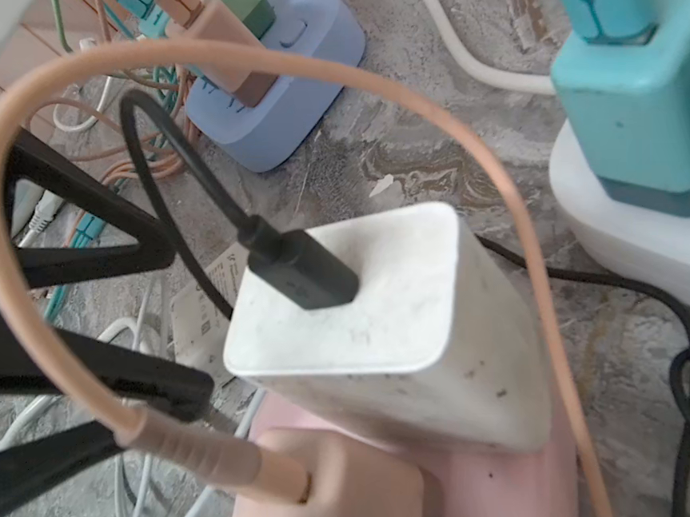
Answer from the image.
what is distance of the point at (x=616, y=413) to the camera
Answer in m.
Maybe 0.148m.
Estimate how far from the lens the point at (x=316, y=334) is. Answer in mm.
Roughly 106mm.
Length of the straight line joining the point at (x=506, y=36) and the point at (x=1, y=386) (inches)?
8.7in or so.
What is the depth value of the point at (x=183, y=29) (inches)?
9.7in or so.
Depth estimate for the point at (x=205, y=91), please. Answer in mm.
About 315mm.
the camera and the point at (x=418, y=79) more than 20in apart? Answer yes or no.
no
